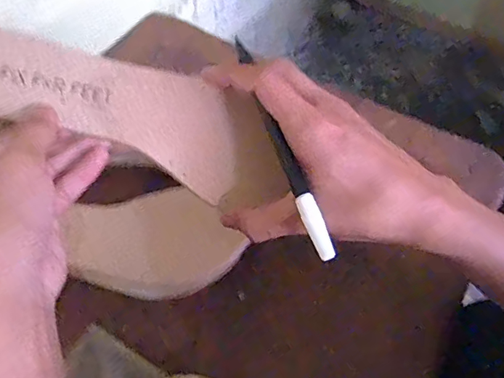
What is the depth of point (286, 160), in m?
0.28
